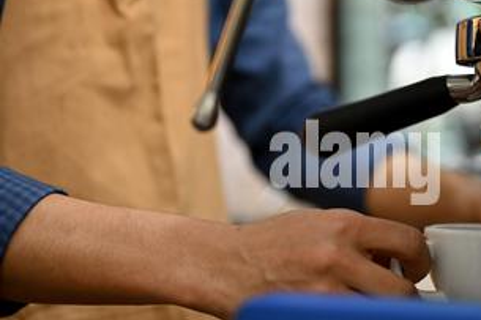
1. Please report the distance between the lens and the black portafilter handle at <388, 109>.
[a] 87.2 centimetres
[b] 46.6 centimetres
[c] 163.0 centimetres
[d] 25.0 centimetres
[a]
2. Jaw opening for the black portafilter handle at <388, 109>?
2.6 centimetres
